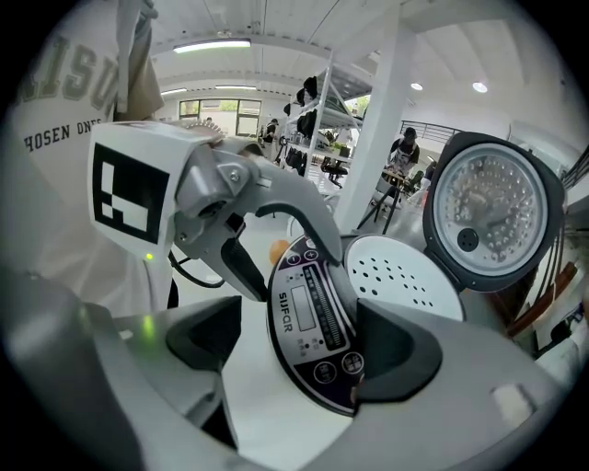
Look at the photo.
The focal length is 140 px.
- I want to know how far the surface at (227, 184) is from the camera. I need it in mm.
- I'd estimate 88 millimeters.
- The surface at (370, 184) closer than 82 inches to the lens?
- yes
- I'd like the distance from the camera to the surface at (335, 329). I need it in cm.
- The surface at (335, 329) sits about 9 centimeters away.
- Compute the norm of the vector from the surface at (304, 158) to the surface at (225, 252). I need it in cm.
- Straight line: 142 centimeters.
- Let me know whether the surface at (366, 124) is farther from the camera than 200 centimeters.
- no
